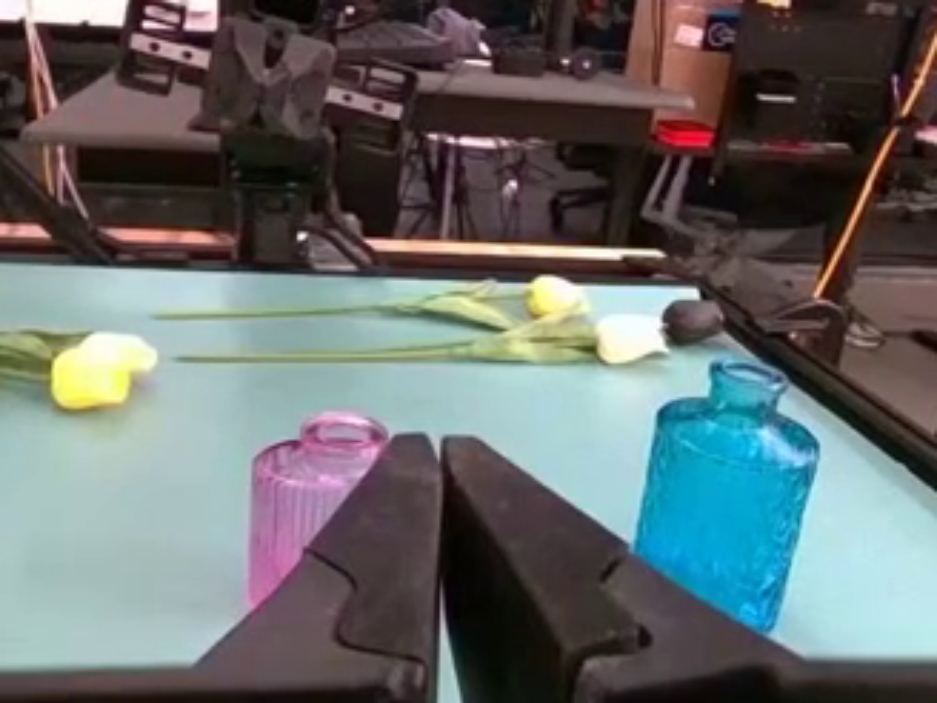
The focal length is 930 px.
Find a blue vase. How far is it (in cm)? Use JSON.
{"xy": [732, 467], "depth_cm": 35.7}
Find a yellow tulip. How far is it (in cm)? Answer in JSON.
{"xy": [92, 375], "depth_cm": 51.6}
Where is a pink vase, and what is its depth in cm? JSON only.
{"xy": [312, 467], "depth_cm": 34.6}
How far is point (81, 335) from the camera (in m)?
0.600
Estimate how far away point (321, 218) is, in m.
0.831
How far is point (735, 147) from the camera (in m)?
2.350
